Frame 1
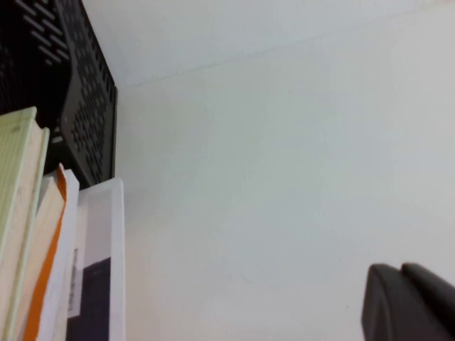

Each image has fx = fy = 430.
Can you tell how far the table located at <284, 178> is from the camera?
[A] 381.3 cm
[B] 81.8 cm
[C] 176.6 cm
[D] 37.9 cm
D
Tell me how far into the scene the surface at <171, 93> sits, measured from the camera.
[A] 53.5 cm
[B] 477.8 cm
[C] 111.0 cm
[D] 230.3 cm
A
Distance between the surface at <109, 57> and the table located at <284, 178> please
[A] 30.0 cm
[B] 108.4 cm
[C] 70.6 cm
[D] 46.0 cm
A
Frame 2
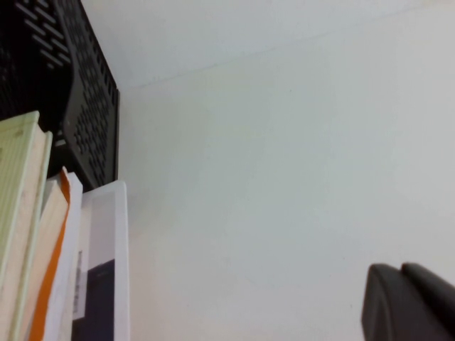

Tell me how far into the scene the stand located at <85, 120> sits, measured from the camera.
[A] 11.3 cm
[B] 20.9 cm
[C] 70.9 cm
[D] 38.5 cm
D
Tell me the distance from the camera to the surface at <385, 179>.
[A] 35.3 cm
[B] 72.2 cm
A
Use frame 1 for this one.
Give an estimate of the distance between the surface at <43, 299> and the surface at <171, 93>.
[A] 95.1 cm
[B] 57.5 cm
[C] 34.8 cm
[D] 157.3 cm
C
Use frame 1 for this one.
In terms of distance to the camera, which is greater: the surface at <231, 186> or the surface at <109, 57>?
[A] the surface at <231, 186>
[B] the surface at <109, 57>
B
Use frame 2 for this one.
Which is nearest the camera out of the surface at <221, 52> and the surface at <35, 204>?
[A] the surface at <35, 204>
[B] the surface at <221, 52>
A
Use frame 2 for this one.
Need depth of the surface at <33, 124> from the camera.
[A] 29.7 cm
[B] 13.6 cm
A
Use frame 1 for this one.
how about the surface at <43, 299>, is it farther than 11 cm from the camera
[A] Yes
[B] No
A
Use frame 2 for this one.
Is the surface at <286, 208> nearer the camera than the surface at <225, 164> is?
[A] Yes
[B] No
A
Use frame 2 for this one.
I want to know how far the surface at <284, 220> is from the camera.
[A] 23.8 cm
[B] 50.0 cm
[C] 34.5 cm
C
